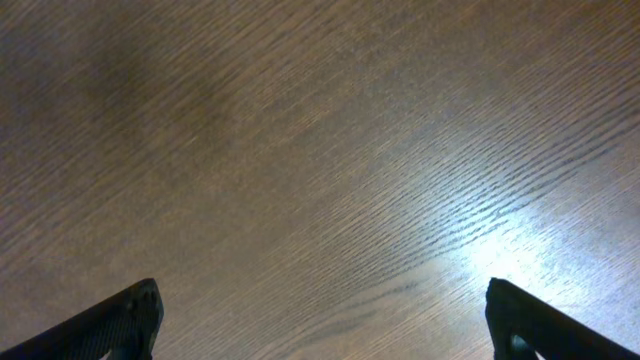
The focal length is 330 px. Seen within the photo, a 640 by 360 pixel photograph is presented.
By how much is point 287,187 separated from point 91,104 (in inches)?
4.95

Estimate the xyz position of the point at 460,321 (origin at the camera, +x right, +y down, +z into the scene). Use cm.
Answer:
(10.5, 10.5, 23.6)

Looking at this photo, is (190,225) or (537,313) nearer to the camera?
(537,313)

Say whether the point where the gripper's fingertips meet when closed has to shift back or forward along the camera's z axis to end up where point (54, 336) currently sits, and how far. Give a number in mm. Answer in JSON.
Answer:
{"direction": "back", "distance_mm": 31}

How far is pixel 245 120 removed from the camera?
197 mm

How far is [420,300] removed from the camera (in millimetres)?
230

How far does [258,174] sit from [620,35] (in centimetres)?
24.4

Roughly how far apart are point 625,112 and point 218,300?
0.299m

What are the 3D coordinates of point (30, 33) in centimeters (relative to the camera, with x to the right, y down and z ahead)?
(-16.1, -8.1, 18.0)

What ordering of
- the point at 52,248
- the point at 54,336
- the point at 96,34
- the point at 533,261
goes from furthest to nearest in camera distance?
the point at 533,261 → the point at 52,248 → the point at 96,34 → the point at 54,336

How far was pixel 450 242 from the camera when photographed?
0.732 feet

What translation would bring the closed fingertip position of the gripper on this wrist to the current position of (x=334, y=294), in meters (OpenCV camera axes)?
(0.012, 0.045, 0.130)

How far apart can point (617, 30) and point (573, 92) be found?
44 mm

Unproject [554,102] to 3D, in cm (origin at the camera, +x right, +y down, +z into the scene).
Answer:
(15.4, -4.9, 20.9)

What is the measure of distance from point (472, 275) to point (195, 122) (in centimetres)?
21.3

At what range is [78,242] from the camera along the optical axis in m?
0.205

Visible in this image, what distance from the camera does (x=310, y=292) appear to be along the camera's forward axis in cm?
22.3

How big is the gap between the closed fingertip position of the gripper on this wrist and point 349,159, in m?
0.123

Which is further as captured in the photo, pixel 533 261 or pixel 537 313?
pixel 533 261

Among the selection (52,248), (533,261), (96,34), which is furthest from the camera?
(533,261)

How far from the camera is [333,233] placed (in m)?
0.216

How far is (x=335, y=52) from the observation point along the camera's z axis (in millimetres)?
193

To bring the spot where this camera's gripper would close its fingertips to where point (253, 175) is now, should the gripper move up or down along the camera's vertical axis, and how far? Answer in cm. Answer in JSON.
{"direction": "up", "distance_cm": 3.7}

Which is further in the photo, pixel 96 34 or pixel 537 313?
pixel 96 34

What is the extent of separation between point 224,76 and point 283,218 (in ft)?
0.310

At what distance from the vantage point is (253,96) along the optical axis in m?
0.195

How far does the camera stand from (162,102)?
192 millimetres
